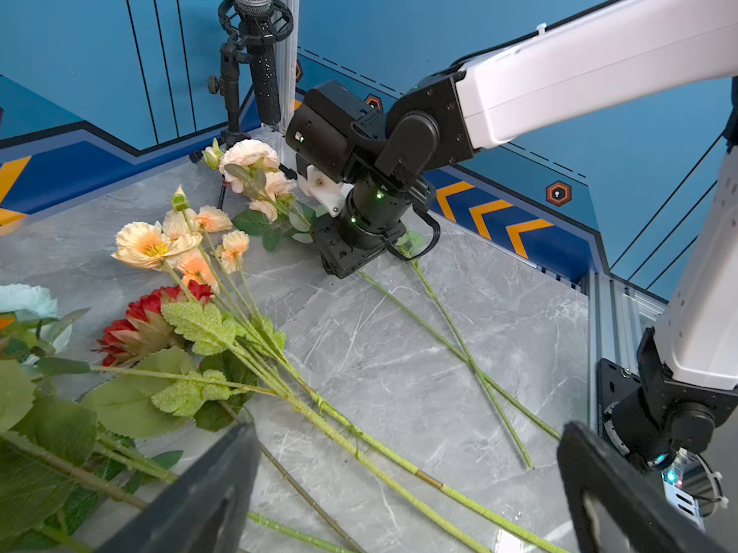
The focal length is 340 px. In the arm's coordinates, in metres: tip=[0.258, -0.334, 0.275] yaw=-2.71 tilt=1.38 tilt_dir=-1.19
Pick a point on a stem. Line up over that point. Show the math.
Stem: pixel (427, 284)
Where the gripper would land: below the picture
Error right in the picture ≈ 0.087 m
Error up in the picture ≈ 0.316 m
Picture right, in the arm's axes = (cos(yaw), sin(yaw)) = (cos(-2.71), sin(-2.71)) = (-0.908, -0.418)
Picture up, in the arm's axes = (-sin(yaw), cos(yaw)) = (0.418, -0.908)
Move = error right · picture right + error up · picture up = 0.087 · (-0.908, -0.418) + 0.316 · (0.418, -0.908) = (0.053, -0.323) m
Target = tip + move = (0.258, -0.334) + (0.053, -0.323) = (0.311, -0.657) m
Distance to move = √(0.053² + (-0.323)²) = 0.327 m
Lined up before moving (within 0.02 m)? 0.327 ≥ 0.02, so no
